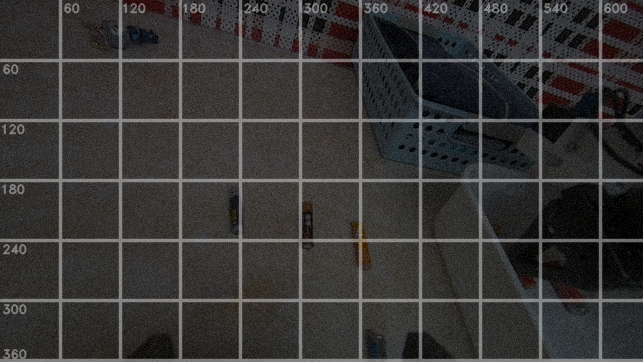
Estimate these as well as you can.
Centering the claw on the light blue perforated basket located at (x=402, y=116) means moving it 0.128 metres right and 0.015 metres up.
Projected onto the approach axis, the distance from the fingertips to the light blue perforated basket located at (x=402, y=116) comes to 0.249 metres.
